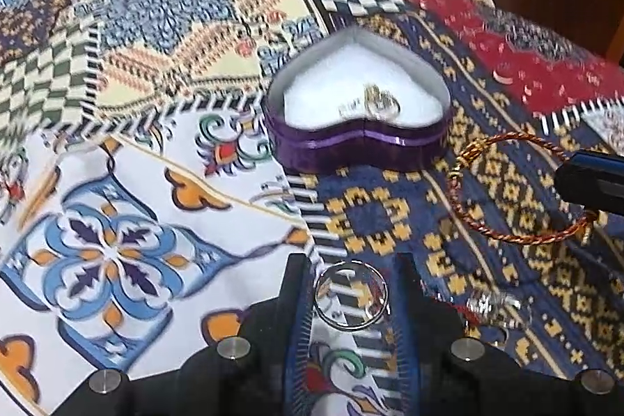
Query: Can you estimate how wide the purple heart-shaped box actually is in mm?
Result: 101
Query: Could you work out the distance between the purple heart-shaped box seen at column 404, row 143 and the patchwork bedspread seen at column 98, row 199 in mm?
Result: 155
